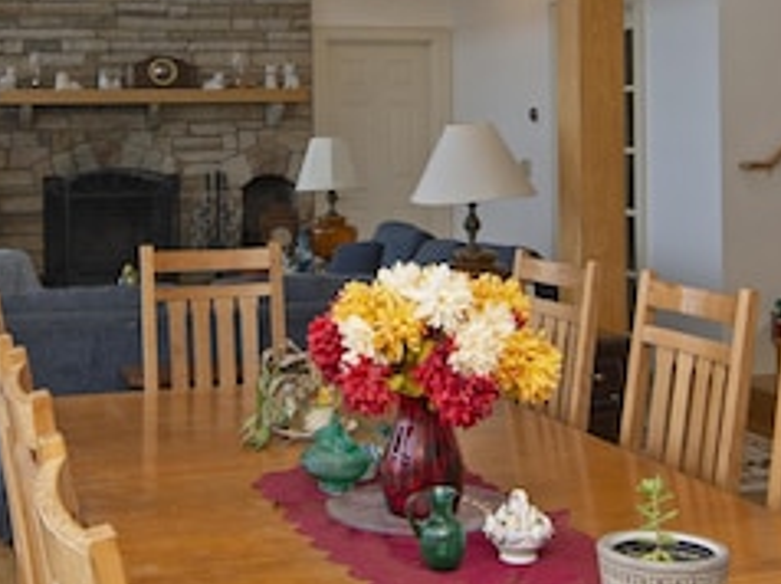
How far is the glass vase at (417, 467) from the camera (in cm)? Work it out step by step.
Edge pixels: (407, 397), (407, 522)
Physical span ≈ 18.7 cm
Span in pixels = 522 - 397 = 125 px
Focal length ≈ 1420 px
Distance from the camera = focal length × physical span / span in pixels = 1420 × 18.7 / 125 = 212.4 cm
